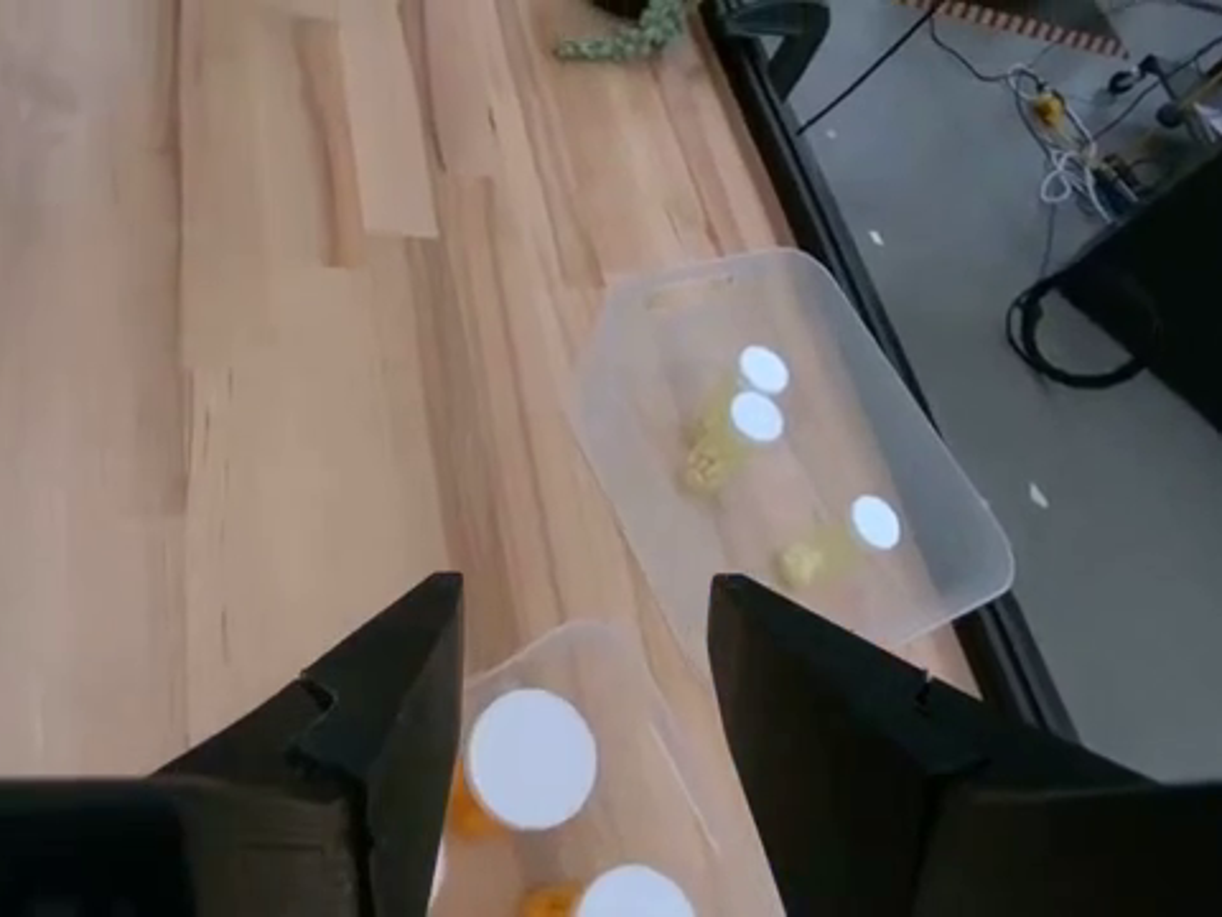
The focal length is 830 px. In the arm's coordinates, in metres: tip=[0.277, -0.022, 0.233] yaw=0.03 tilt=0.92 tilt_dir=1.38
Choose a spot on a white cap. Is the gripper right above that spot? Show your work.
White cap: at (535, 760)
Spot straight below the gripper: (369, 831)
Gap right in the picture: about 0.045 m
Gap up in the picture: about 0.016 m
Picture right, in the arm's axes = (cos(yaw), sin(yaw)) = (cos(0.03), sin(0.03)) = (1.000, 0.030)
Picture up, in the arm's axes = (-sin(yaw), cos(yaw)) = (-0.030, 1.000)
Move = gap right * picture right + gap up * picture up = 0.045 * (1.000, 0.030) + 0.016 * (-0.030, 1.000) = (0.045, 0.017) m
Goal = tip + move = (0.277, -0.022) + (0.045, 0.017) = (0.322, -0.005) m
Distance to move = sqrt(0.045^2 + 0.017^2) = 0.048 m
Lined up (within 0.02 m)? 0.048 >= 0.02, so no
